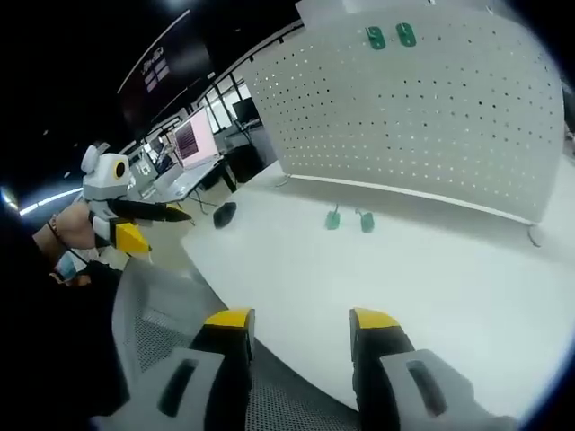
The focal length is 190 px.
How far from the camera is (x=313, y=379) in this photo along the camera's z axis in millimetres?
165

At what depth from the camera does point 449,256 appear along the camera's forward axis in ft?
0.72

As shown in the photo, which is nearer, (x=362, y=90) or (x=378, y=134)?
(x=362, y=90)

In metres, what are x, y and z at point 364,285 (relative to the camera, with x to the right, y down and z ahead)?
(0.090, 0.091, 0.246)

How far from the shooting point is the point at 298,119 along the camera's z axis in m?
0.41

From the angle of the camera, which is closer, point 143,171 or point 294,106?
point 294,106

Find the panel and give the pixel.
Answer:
(390, 37)

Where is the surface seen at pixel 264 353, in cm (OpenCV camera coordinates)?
(-4.9, 18.1, 21.1)

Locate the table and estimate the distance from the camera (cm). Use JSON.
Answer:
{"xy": [349, 220], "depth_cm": 35.7}

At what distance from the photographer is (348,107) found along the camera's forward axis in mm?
311

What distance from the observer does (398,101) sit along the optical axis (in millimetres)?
242

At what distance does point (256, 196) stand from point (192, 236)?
0.24m

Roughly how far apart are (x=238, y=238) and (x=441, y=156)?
1.503 ft

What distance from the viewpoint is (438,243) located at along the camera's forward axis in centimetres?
24.3

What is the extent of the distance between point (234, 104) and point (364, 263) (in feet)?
10.39

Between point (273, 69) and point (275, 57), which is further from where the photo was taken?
point (273, 69)

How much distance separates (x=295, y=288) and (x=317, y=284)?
0.04 metres

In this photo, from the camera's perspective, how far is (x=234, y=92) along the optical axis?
4.39 meters

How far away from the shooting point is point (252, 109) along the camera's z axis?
2.56 m
